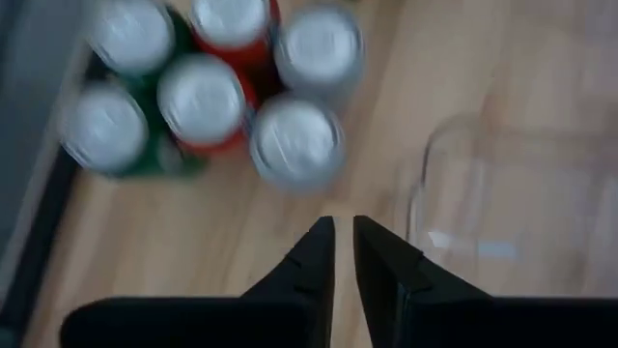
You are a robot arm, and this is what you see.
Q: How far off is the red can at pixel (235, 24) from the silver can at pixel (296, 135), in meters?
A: 0.081
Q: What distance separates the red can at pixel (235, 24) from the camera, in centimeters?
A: 19.8
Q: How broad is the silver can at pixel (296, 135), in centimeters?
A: 6.1
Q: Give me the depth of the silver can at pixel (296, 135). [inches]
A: 7.8
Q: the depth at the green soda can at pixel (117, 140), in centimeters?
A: 19.7
